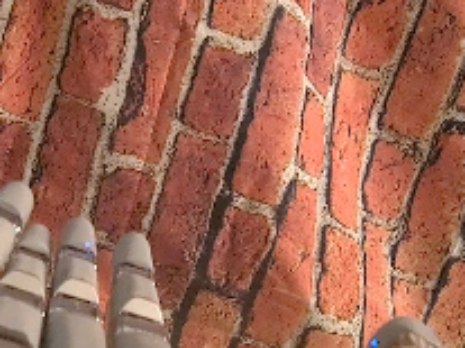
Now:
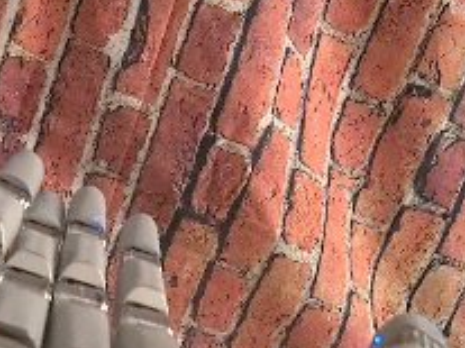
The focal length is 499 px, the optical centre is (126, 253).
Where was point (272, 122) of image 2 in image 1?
[297, 175]
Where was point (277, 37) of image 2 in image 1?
[295, 78]
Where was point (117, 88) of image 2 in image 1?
[115, 148]
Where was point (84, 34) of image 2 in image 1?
[73, 89]
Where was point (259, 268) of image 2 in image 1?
[292, 343]
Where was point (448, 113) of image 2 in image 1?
out of view
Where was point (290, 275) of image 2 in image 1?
out of view
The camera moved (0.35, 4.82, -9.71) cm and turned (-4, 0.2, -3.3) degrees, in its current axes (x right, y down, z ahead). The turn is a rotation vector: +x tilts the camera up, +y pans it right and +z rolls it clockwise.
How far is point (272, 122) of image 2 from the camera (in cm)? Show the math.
Same point in image 1: (297, 175)
Lens distortion: small, but non-square pixels can throw off triangulation
Estimated depth ≈ 64.8 cm
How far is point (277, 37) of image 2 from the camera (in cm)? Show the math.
Same point in image 1: (295, 78)
Lens distortion: small, but non-square pixels can throw off triangulation
Estimated depth ≈ 63.2 cm
